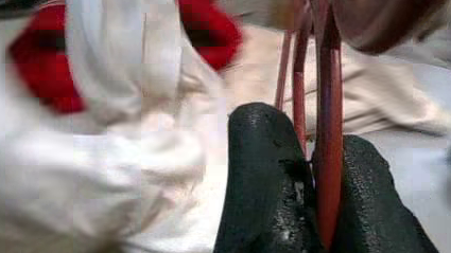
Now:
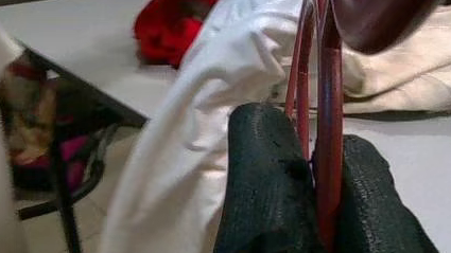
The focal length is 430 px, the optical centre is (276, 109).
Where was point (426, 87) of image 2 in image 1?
hidden
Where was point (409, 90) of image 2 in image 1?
hidden
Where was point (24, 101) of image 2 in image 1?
out of view
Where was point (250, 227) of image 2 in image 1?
on the gripper
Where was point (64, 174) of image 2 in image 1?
out of view
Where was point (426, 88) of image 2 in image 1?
hidden
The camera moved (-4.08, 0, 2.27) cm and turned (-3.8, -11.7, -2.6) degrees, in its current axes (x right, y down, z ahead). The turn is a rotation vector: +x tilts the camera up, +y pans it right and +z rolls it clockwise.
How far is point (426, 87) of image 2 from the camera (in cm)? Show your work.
Match in image 1: hidden, so can't triangulate
Depth by eye ≈ 40.3 cm
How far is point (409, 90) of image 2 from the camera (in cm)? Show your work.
Match in image 1: hidden, so can't triangulate
Depth by eye ≈ 40.3 cm
